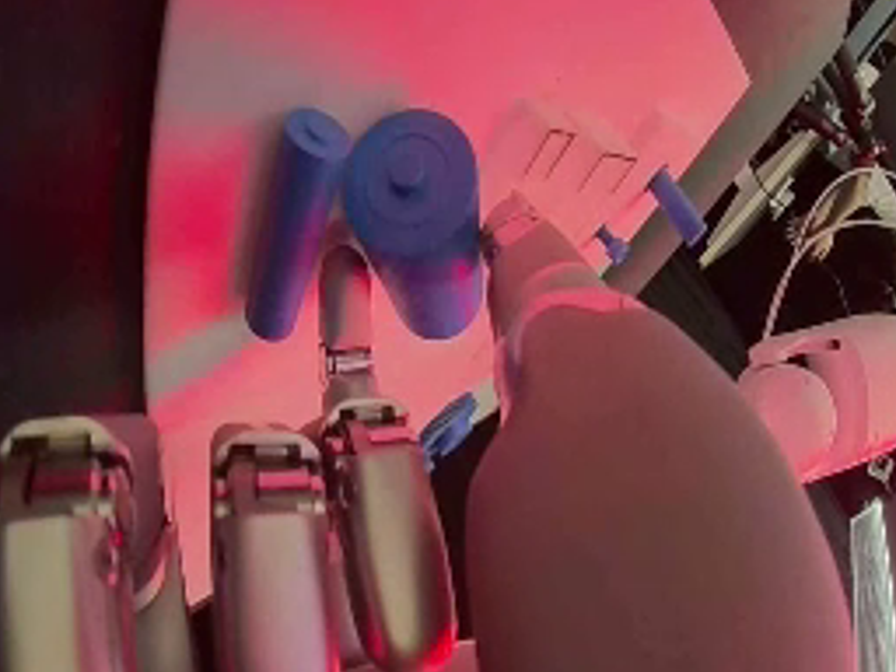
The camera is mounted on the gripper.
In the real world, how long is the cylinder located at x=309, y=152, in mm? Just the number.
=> 49
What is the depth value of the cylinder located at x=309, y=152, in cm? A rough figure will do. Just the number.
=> 8
